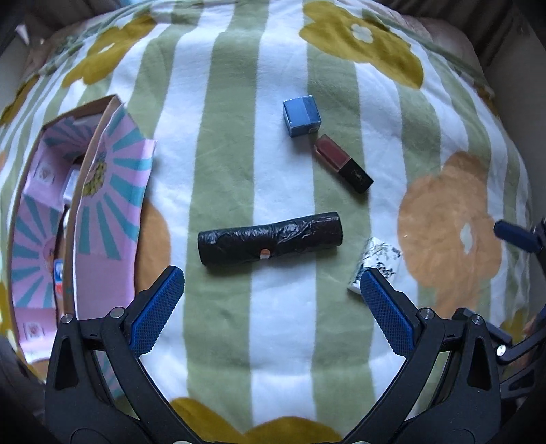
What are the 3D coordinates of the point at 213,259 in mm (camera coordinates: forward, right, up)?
(200, -59, -48)

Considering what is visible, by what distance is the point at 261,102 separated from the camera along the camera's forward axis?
240mm

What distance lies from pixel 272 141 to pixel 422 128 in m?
0.22

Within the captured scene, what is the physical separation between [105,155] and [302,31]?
1.143 feet

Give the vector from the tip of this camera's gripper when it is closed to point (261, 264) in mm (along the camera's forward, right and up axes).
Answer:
(89, -12, -21)

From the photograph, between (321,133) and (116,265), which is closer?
(116,265)

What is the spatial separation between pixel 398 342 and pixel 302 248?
0.483ft

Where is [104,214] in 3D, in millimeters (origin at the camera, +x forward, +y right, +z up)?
(167, -174, -4)

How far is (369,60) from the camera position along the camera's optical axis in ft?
0.83

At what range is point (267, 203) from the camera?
0.759ft

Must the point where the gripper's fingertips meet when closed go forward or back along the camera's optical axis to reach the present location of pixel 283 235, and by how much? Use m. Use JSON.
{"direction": "forward", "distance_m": 0.074}

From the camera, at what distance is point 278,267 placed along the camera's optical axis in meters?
0.22

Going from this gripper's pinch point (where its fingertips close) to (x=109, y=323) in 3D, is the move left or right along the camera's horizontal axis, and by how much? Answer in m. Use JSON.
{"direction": "left", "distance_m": 0.063}

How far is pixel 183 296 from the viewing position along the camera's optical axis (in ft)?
0.66

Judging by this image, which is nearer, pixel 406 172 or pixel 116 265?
pixel 116 265

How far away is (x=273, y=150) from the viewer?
23.7cm

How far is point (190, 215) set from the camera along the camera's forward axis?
22.2 centimetres

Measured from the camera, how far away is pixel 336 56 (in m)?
0.25

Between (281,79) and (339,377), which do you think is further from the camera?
(281,79)

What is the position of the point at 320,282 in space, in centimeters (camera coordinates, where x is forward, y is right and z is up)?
(21.8, 5.2, -7.8)

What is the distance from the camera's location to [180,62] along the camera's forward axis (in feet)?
0.82

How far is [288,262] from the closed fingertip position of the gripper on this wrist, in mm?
95

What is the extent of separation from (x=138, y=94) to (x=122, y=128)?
115mm

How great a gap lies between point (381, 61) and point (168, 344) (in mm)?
511

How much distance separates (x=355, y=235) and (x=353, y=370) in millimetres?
172
